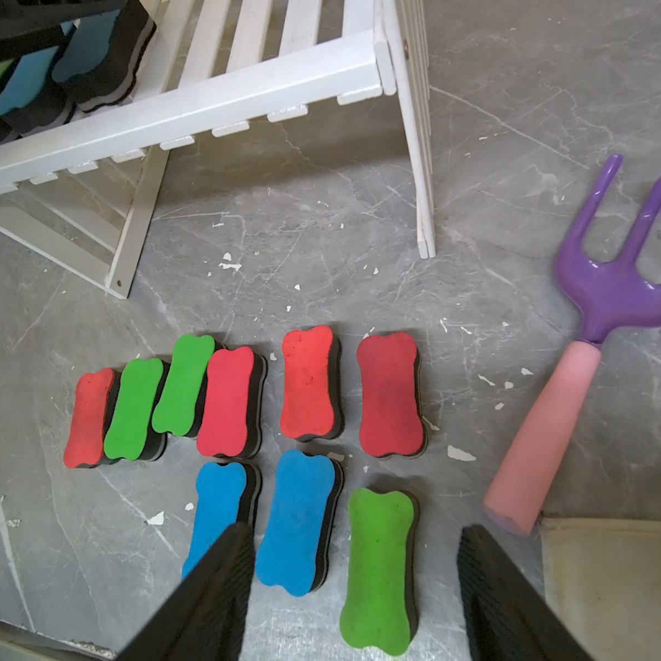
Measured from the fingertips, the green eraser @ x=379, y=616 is 12.5 centimetres away.
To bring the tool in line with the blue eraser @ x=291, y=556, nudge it left.
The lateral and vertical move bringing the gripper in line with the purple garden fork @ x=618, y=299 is 15.6 centimetres to the right and 0.8 centimetres up.
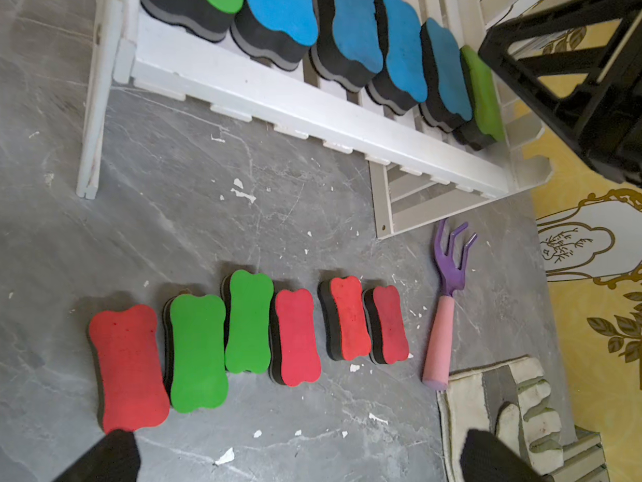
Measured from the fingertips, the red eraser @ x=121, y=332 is 15.9 centimetres away.
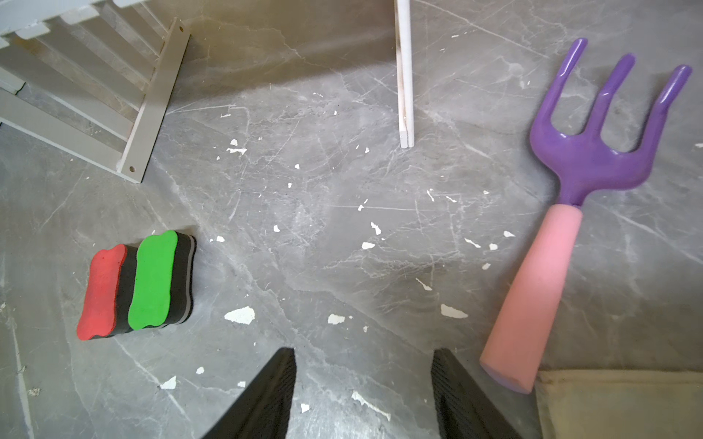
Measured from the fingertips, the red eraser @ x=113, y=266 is 24.0 centimetres away.
